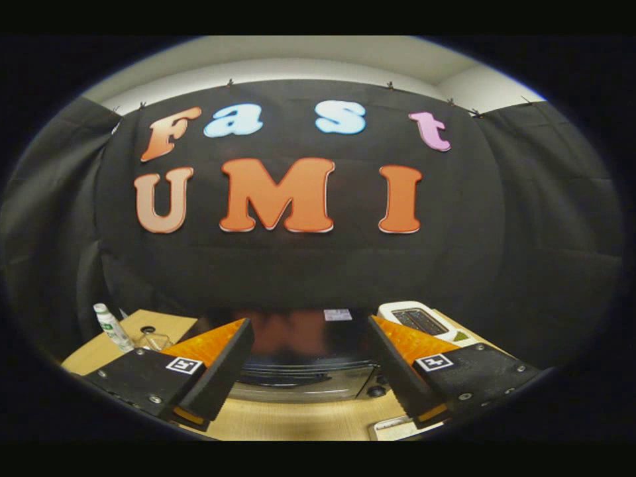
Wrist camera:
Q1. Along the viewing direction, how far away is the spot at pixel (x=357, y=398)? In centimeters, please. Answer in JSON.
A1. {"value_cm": 31.1}

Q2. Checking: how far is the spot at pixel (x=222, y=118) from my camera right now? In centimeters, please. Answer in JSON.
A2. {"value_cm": 61.0}

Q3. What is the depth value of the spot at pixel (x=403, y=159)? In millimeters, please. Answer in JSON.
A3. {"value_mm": 671}

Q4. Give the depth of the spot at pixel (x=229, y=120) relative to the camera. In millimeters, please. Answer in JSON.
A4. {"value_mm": 614}

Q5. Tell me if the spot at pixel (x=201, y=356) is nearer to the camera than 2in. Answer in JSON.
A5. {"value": false}

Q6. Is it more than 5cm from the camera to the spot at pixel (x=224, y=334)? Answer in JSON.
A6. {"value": true}

